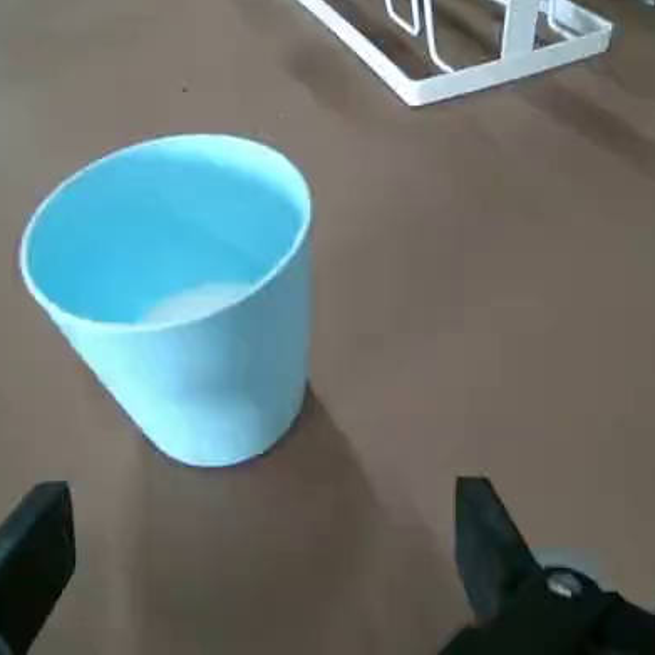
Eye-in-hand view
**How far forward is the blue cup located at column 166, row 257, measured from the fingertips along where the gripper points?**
Roughly 7 centimetres ahead of the tips.

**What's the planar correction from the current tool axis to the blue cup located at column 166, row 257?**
Move 4 centimetres to the left and 5 centimetres up.

